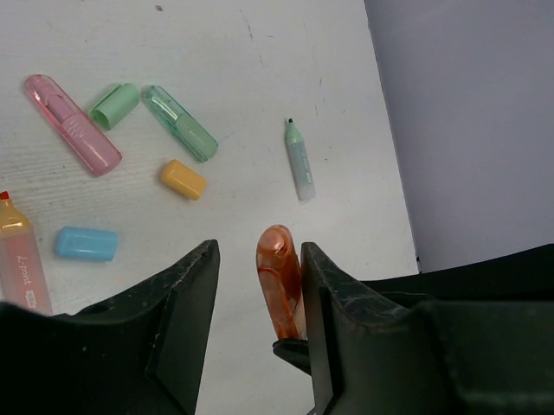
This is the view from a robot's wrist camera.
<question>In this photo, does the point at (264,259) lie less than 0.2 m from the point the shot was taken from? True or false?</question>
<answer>True.</answer>
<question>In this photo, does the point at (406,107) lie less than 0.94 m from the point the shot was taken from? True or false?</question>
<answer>True.</answer>
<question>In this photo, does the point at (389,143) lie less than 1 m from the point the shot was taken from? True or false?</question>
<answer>True.</answer>
